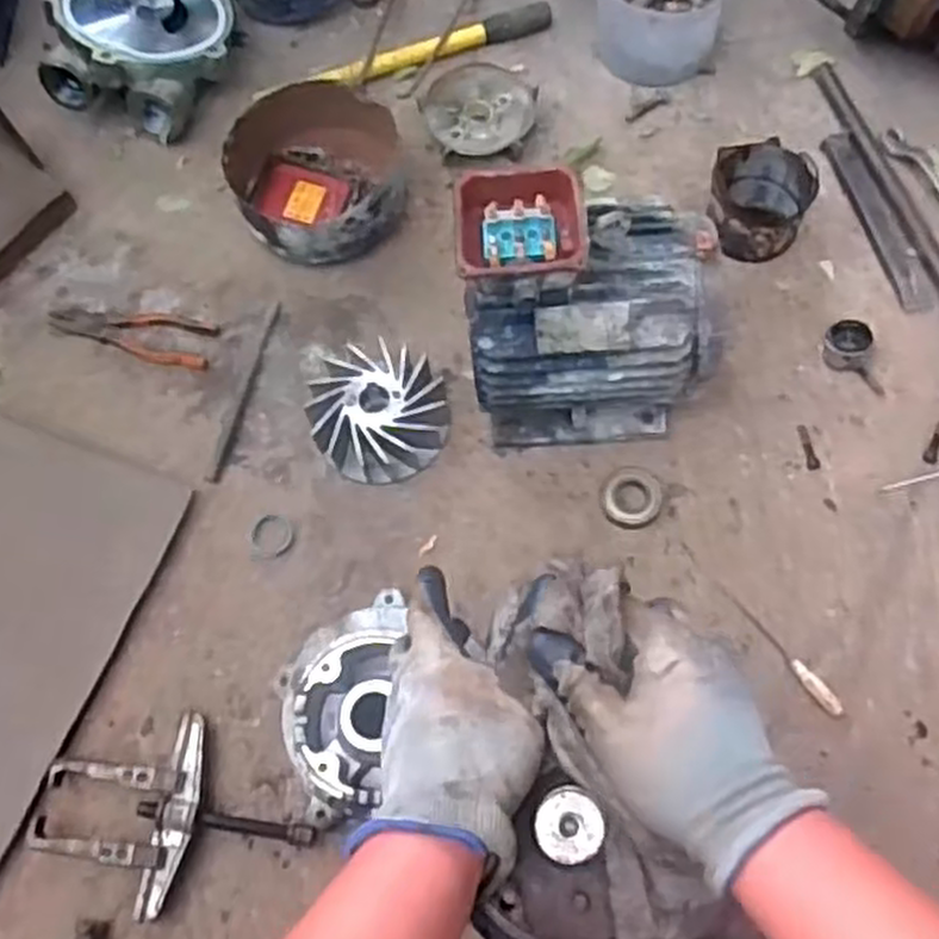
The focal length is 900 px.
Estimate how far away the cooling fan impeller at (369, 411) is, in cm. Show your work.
Opposite edges: (379, 337), (379, 484)
Physical size across the view ≈ 14.6 cm
Size in pixels = 484 - 337 = 147 px
Distance = focal length × physical size / size in pixels = 900 × 14.6 / 147 = 89.4 cm
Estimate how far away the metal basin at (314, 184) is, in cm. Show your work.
Opposite edges: (221, 168), (406, 168)
Physical size across the view ≈ 20.3 cm
Size in pixels = 406 - 221 = 185 px
Distance = focal length × physical size / size in pixels = 900 × 20.3 / 185 = 98.8 cm
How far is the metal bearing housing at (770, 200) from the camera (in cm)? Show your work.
Opposite edges: (764, 139), (764, 262)
Physical size across the view ≈ 12.9 cm
Size in pixels = 262 - 139 = 123 px
Distance = focal length × physical size / size in pixels = 900 × 12.9 / 123 = 94.4 cm
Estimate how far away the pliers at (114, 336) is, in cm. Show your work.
Opposite edges: (50, 312), (218, 336)
Physical size across the view ≈ 18.4 cm
Size in pixels = √((218 - 50)² + (336 - 312)²) = 170 px
Distance = focal length × physical size / size in pixels = 900 × 18.4 / 170 = 97.4 cm
